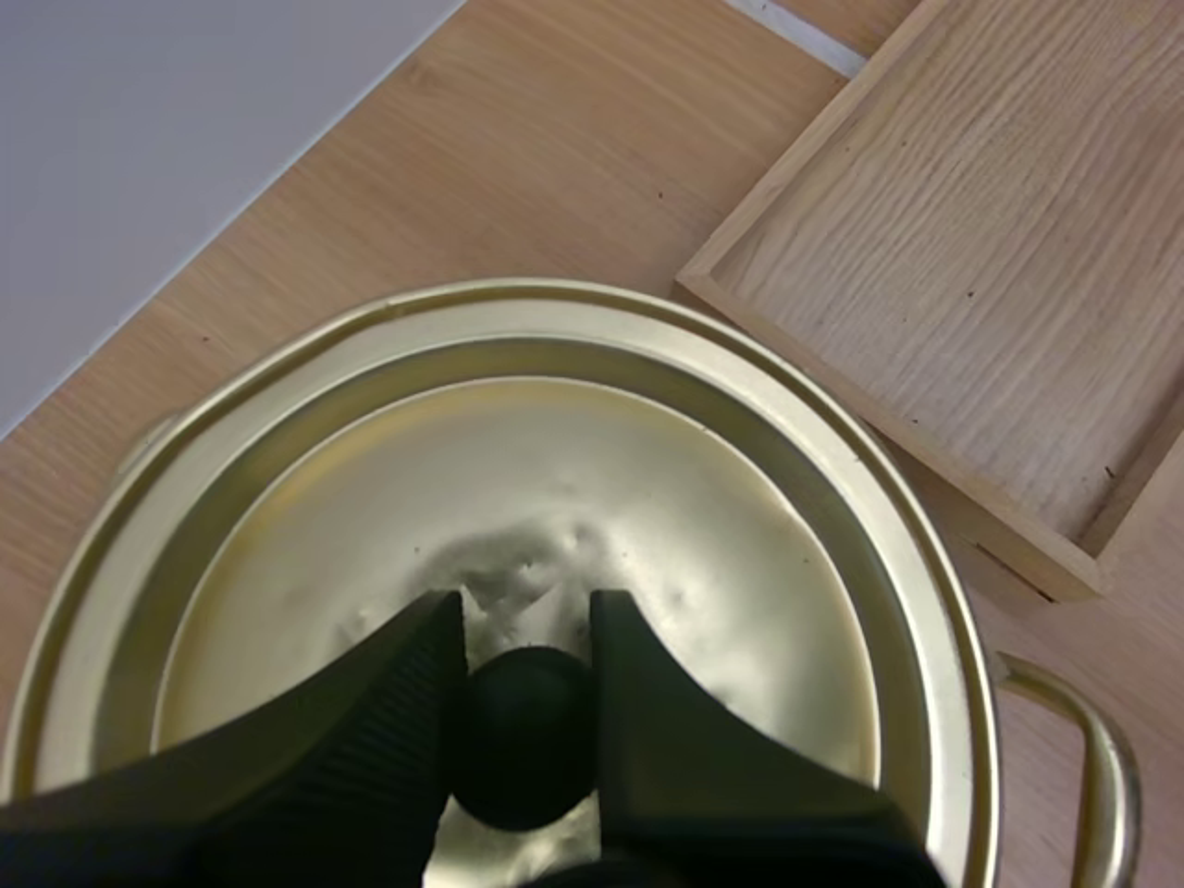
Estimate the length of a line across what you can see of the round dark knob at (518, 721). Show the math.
Real size ≈ 2.7 cm
Endpoints: (518, 650), (518, 831)
Size in the image = 831 − 650 = 181 px
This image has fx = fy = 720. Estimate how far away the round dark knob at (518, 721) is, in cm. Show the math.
Distance from the camera = focal length × real size / size in the image = 720 × 2.7 / 181 = 10.7 cm
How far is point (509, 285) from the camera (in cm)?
14.3
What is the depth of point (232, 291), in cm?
25.7
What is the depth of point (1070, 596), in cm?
21.9
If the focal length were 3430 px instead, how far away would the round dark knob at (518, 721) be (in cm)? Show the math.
Distance from the camera = focal length × real size / size in the image = 3430 × 2.7 / 181 = 51.2 cm
